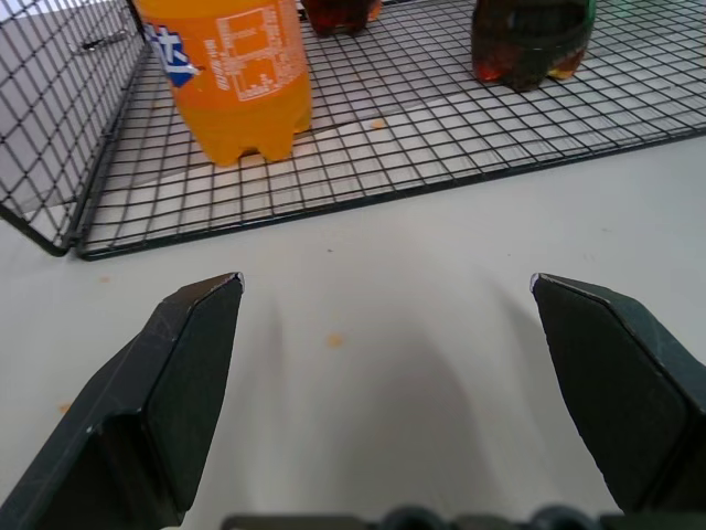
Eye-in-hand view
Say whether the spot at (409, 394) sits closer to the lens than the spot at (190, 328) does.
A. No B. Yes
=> A. No
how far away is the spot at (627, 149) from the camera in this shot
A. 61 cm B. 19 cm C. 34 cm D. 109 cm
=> B. 19 cm
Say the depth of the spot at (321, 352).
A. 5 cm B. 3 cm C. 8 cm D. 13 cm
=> D. 13 cm
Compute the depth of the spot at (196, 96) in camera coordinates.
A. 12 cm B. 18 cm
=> B. 18 cm
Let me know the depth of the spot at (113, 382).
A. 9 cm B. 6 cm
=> B. 6 cm
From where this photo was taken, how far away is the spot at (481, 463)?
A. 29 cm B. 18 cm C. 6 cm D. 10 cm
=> D. 10 cm
